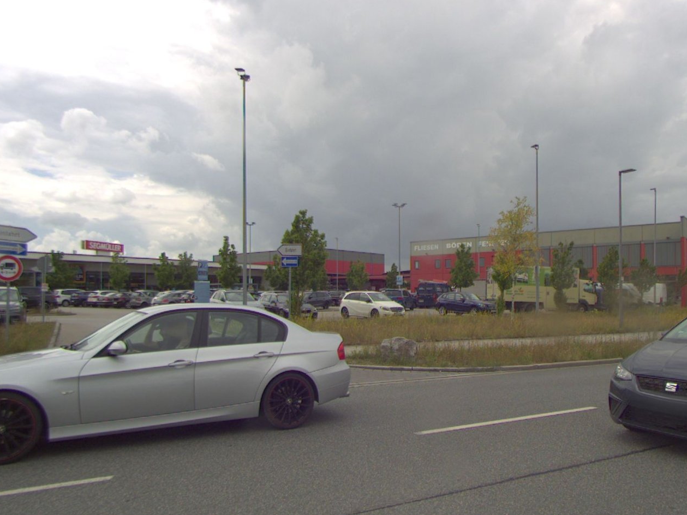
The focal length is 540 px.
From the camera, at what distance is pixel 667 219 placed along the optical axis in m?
74.4

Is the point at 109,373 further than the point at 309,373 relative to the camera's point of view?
No

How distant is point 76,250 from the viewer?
7319 cm

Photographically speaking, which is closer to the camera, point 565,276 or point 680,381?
point 680,381

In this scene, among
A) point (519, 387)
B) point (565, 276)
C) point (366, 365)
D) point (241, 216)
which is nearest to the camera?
point (366, 365)

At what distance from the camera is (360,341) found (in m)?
6.76

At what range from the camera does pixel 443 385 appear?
29.2 feet

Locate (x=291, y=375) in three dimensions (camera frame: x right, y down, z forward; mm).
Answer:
(-597, 1308, 6188)

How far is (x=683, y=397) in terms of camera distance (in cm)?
465

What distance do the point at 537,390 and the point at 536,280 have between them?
3249 centimetres

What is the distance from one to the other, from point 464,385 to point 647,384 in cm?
401

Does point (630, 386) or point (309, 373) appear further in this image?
point (309, 373)

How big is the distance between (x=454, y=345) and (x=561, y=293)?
23.6 meters

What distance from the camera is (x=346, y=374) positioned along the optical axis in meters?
6.95

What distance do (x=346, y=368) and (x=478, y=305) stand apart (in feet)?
77.9

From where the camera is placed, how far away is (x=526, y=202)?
2233 centimetres

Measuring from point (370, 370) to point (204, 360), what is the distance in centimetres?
213

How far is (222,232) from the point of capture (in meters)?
46.6

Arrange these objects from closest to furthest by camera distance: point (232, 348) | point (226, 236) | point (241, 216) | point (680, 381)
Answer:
point (680, 381), point (232, 348), point (241, 216), point (226, 236)

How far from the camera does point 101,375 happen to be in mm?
5270

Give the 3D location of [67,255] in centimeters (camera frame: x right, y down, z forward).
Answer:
(-3585, -17, 7214)

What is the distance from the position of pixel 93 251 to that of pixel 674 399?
3106 inches

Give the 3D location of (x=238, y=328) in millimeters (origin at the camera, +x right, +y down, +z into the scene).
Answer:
(-1236, 805, 6389)
